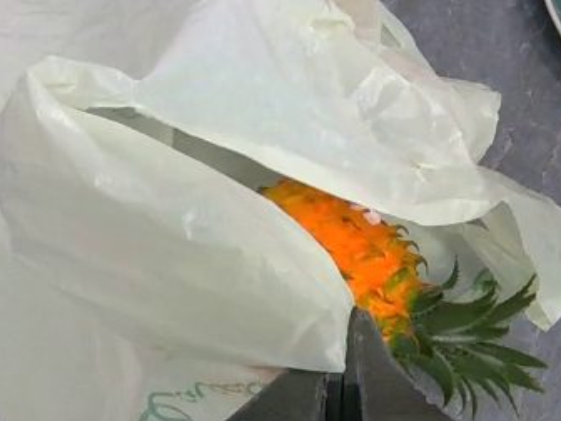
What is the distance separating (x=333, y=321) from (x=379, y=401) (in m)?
0.027

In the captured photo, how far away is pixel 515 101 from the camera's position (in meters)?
0.501

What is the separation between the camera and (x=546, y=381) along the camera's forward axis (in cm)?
42.5

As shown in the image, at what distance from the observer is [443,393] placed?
14.06 inches

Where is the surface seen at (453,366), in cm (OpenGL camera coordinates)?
(9.6, -8.7, -35.2)

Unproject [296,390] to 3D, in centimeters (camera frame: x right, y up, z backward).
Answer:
(0.2, -2.7, -9.8)

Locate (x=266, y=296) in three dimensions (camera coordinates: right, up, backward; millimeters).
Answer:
(-2, -16, -119)

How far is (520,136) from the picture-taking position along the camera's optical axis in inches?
19.29

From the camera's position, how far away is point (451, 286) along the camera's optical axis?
0.332 metres

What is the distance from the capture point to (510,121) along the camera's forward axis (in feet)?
1.614

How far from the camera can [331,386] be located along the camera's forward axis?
3.94 inches

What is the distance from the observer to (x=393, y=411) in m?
0.089

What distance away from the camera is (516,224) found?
0.305m
